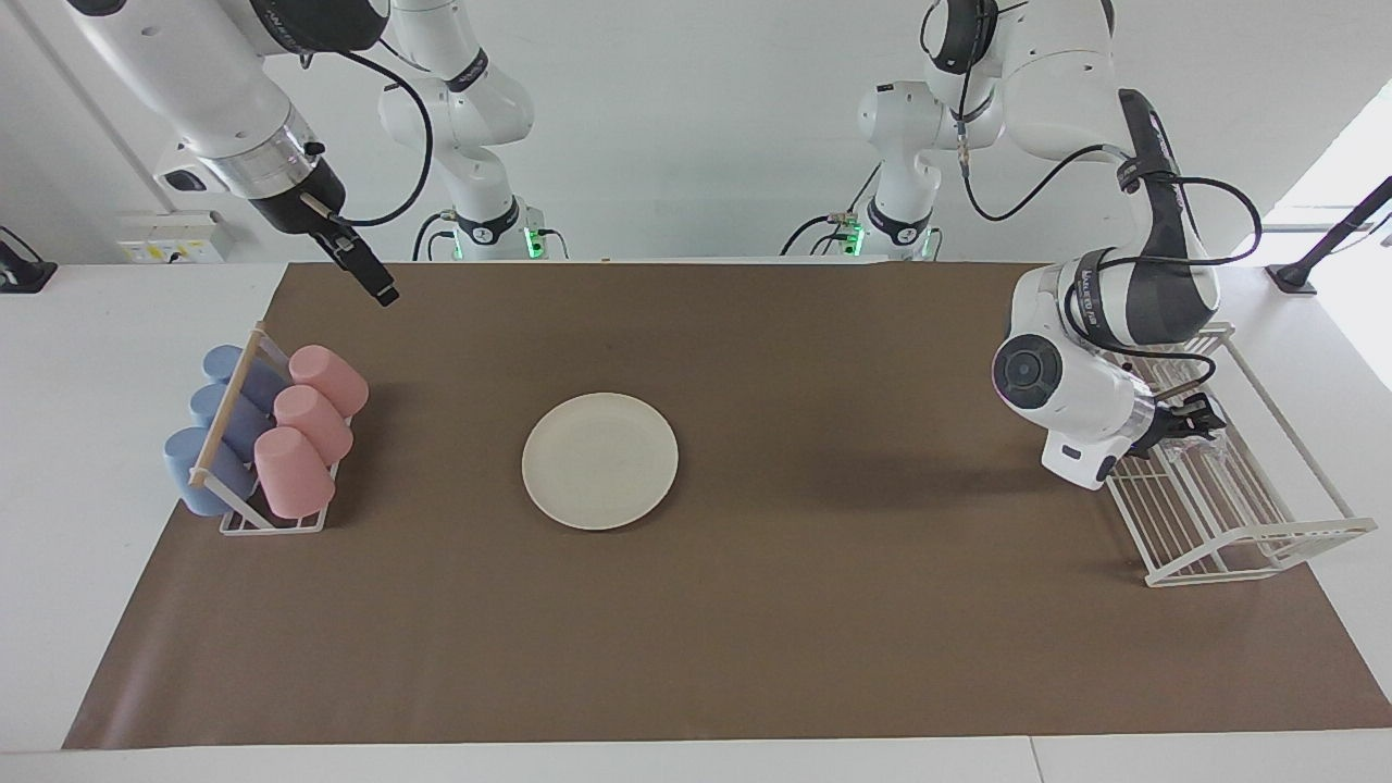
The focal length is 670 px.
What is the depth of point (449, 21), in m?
0.980
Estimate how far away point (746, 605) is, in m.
0.879
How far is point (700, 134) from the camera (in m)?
1.738
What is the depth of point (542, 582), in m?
0.893
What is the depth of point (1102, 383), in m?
0.629
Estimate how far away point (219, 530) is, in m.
0.917
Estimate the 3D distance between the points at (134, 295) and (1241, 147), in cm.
261.4
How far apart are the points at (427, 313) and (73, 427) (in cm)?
53.5
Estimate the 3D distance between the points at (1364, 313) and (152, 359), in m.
2.126
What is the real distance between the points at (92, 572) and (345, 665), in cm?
38.2
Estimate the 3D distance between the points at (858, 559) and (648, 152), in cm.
126.4
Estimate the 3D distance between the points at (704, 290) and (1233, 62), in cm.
149.3
